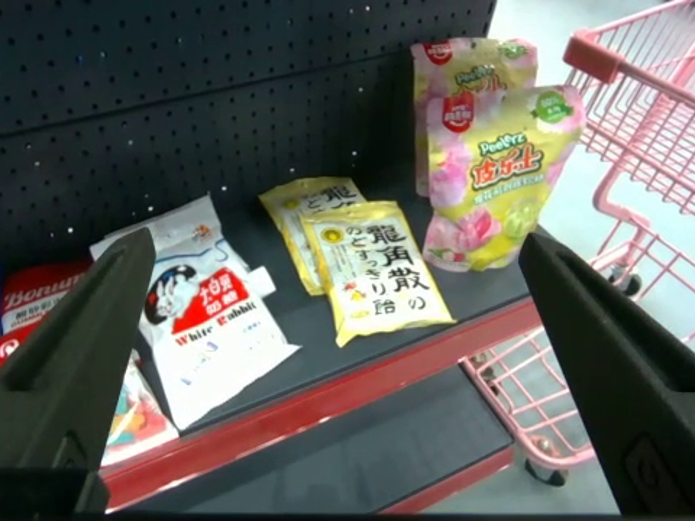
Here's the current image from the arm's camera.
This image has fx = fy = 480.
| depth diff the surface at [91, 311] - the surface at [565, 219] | -140 centimeters |
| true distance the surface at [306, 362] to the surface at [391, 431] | 43 centimeters |
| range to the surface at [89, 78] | 45 centimeters |
